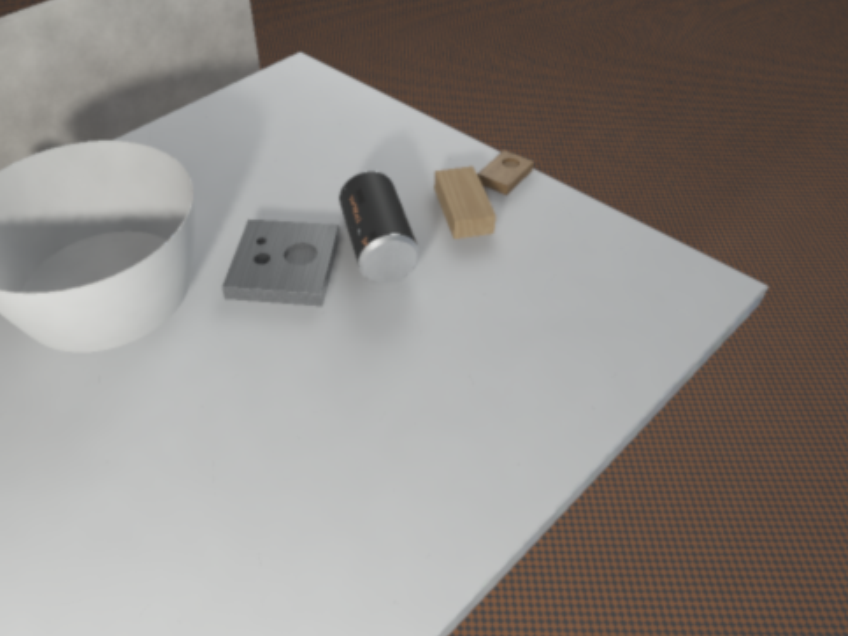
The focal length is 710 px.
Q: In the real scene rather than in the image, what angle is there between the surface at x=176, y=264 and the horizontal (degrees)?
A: 78
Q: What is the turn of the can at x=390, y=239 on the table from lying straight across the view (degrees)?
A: 75
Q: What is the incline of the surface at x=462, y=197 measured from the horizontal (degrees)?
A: 0
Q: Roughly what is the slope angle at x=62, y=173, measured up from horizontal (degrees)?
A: 79
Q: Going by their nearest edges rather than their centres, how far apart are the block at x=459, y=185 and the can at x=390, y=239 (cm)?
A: 5.4
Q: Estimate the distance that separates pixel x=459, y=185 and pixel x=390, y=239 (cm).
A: 16.3
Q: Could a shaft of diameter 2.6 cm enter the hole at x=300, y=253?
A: Yes.
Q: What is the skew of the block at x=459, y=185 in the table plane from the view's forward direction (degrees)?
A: 14
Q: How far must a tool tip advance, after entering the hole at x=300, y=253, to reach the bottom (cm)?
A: 0.9
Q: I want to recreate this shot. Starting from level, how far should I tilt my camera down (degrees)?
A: 47
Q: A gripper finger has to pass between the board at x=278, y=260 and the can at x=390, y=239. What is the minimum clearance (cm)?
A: 0.8
